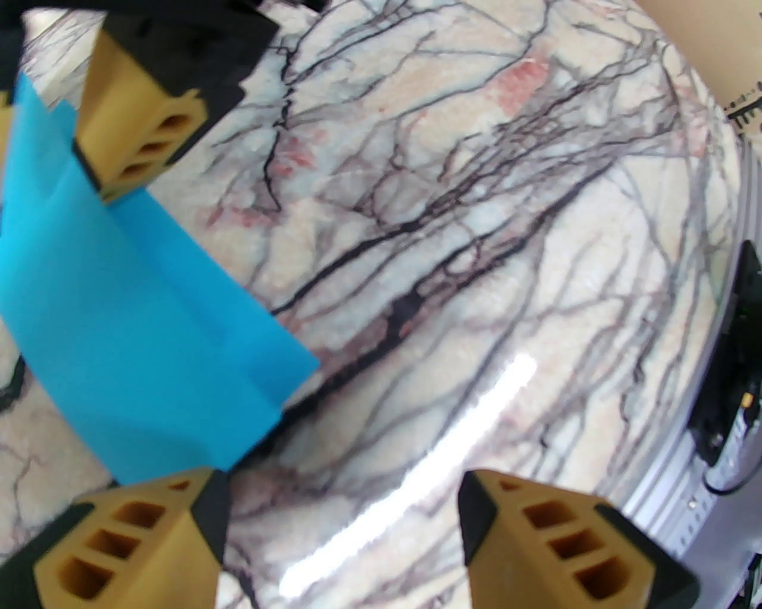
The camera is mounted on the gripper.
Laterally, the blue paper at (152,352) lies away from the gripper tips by 2 in left.
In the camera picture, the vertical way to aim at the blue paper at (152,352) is up.
